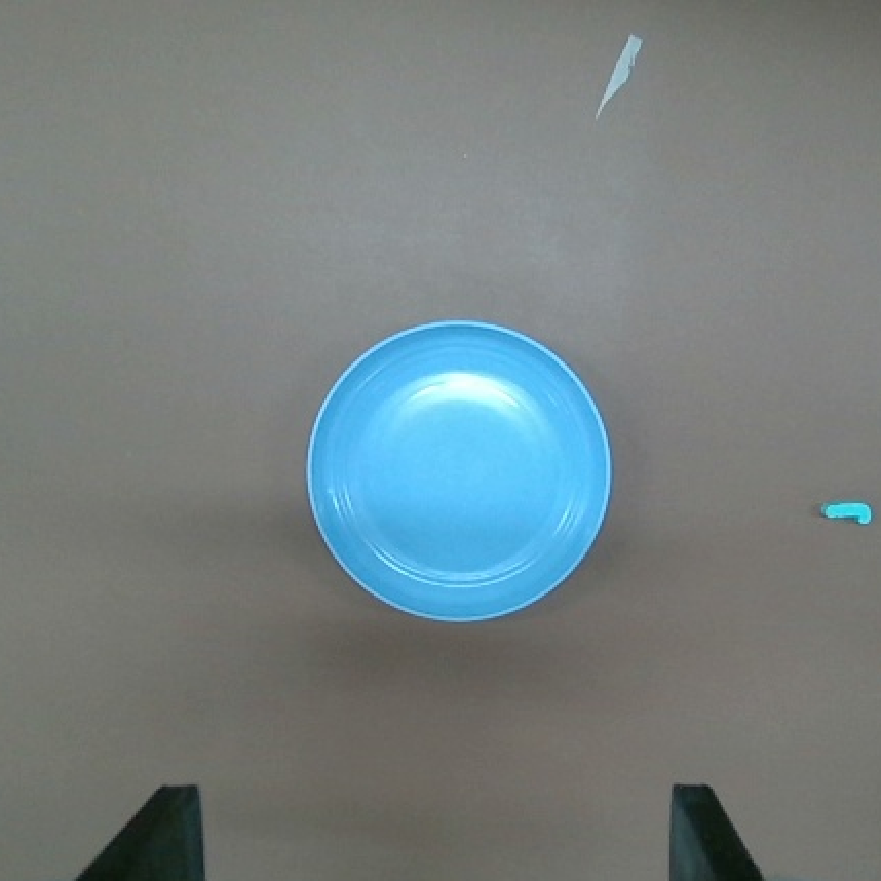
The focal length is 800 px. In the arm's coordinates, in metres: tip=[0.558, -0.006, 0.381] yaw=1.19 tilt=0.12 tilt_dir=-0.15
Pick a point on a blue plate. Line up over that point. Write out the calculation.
Blue plate: pixel (456, 446)
Spot straight below the gripper: (458, 482)
Gap right in the image ≈ 0.000 m
Gap up in the image ≈ 0.025 m
Image right, in the arm's axes = (cos(yaw), sin(yaw)) = (cos(1.19), sin(1.19)) = (0.372, 0.928)
Image up, in the arm's axes = (-sin(yaw), cos(yaw)) = (-0.928, 0.372)
Move = gap right × image right + gap up × image up = 0.000 × (0.372, 0.928) + 0.025 × (-0.928, 0.372) = (-0.023, 0.009) m
New position = tip + move = (0.558, -0.006) + (-0.023, 0.009) = (0.535, 0.003) m
Distance to move = √((-0.023)² + 0.009²) = 0.025 m
Lined up before the move (within 0.02 m)? 0.025 ≥ 0.02, so no
